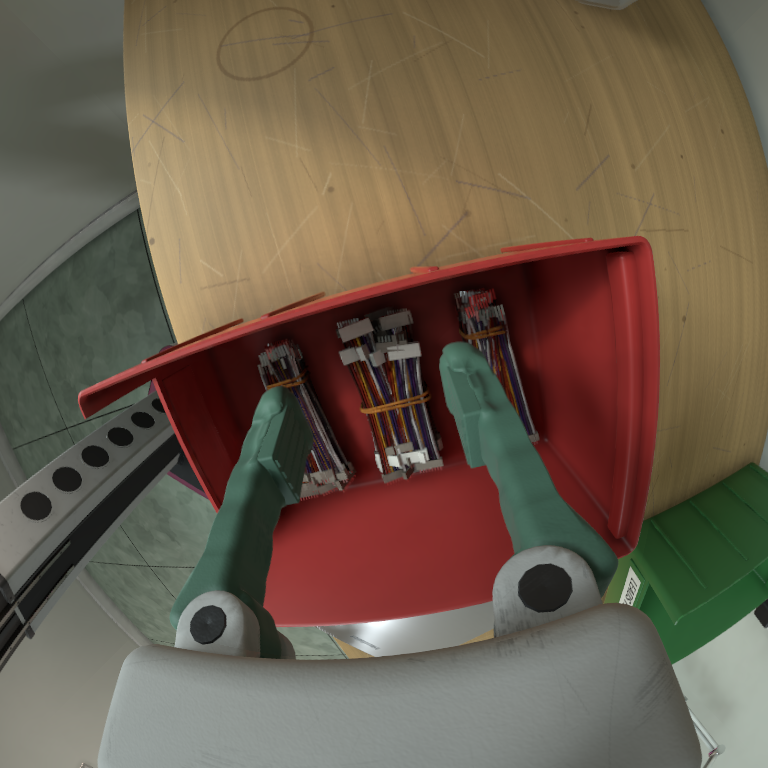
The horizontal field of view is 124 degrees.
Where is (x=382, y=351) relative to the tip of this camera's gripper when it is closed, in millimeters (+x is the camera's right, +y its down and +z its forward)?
(3, -25, 69)

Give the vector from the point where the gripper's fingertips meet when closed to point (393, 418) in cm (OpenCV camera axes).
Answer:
(1.0, 1.5, 8.4)

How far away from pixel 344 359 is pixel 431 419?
0.069 meters

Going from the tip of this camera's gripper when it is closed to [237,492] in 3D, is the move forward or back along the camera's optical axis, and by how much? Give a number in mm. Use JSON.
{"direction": "back", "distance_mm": 43}

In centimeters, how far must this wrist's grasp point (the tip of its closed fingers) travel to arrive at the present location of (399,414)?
8.5

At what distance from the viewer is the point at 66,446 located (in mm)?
1150

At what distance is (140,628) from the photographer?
5.378ft

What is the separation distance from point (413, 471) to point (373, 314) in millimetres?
107

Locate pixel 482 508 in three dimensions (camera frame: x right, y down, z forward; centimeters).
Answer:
(6.1, 7.7, 20.5)

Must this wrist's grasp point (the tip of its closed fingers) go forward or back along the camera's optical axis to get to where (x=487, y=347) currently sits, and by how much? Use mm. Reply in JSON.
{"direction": "forward", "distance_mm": 67}

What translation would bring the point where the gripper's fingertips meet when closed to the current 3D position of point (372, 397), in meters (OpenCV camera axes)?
(-0.003, 0.002, 0.080)

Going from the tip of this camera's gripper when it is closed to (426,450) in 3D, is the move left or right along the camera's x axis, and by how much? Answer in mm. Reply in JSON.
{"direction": "right", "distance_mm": 31}

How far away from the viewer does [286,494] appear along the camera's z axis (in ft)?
0.357

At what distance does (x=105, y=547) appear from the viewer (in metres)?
1.354

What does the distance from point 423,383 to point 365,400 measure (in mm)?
37

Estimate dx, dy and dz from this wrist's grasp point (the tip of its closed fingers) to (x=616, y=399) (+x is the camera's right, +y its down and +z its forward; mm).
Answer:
(111, 1, 3)

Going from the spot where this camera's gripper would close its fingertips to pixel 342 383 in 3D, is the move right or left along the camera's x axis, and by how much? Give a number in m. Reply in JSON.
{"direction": "left", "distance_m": 0.023}

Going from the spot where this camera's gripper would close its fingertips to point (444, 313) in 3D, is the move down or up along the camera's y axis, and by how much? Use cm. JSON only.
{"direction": "up", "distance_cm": 5.1}

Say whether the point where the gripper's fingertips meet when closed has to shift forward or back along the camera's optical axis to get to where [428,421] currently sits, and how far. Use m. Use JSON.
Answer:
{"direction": "forward", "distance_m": 0.083}

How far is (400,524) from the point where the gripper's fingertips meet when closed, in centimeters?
11.4
